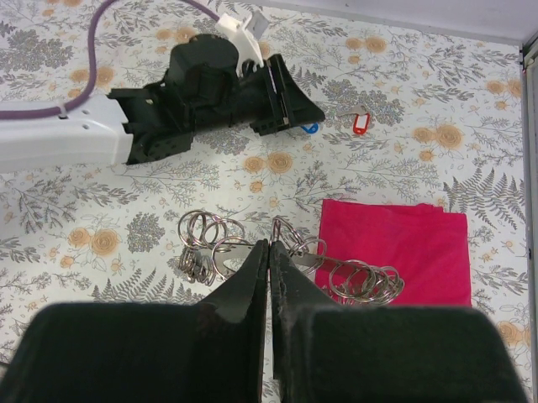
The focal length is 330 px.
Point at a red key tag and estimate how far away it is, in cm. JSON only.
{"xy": [363, 119], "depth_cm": 54.5}
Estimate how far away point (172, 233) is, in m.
0.485
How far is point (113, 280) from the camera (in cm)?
46.2
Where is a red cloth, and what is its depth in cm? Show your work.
Position in the image: (419, 239)
Endpoints: (327, 250), (468, 257)
Span in pixels = √((468 − 327)² + (257 − 250)²) = 141 px
Actual span ≈ 19.2 cm
Distance = focal length × actual span / span in pixels = 330 × 19.2 / 141 = 44.9 cm
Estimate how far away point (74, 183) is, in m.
0.516
